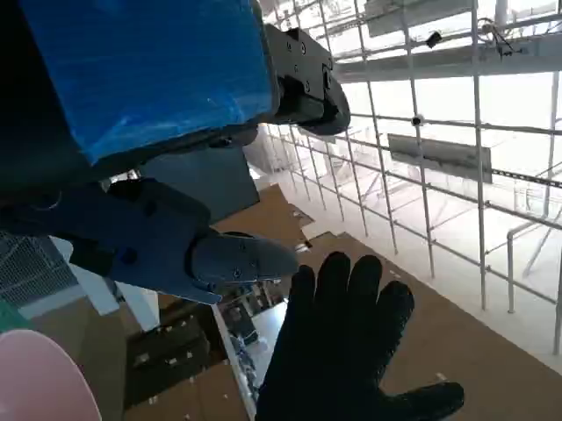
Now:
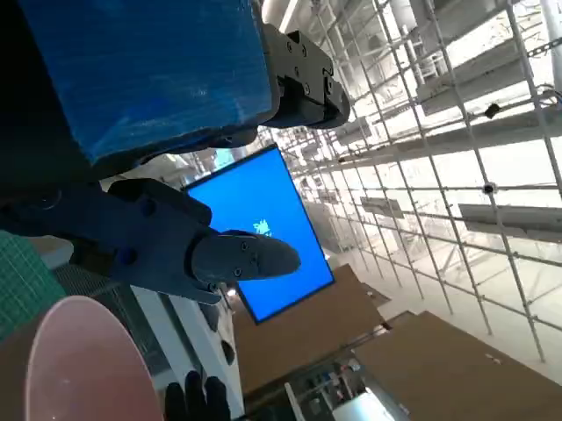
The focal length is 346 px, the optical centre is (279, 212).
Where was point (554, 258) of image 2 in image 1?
[459, 190]
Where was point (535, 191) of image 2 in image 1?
[456, 127]
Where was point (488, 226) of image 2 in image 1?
[410, 158]
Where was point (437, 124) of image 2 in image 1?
[380, 47]
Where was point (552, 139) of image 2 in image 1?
[481, 77]
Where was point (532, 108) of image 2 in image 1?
[470, 42]
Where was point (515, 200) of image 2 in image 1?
[438, 134]
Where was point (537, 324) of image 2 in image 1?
[435, 246]
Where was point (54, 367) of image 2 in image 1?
out of view
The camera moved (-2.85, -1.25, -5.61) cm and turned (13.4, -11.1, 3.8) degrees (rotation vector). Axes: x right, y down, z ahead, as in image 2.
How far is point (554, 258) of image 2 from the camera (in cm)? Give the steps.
In image 1: (459, 190)
Lens distortion: small
Corrected for the turn = (459, 190) rotated by (-13.4, 11.1, -3.8) degrees = (558, 258)
Parallax in x = 558 - 554 = 4 px, too small to triangulate
Estimated depth ≈ 278.6 cm
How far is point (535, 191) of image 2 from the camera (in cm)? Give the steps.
In image 1: (456, 127)
Lens distortion: small
Corrected for the turn = (456, 127) rotated by (-13.4, 11.1, -3.8) degrees = (538, 190)
Parallax in x = 538 - 535 = 3 px, too small to triangulate
Estimated depth ≈ 267.6 cm
